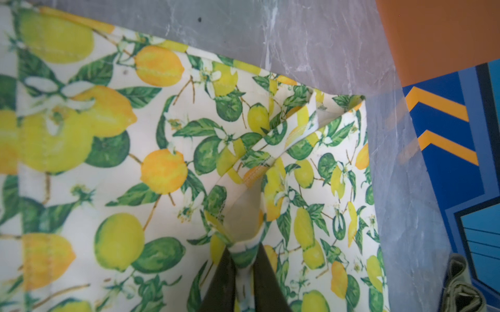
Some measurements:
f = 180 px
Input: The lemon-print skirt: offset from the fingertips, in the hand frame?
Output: You'd move 52 mm left, 57 mm up and 25 mm forward.
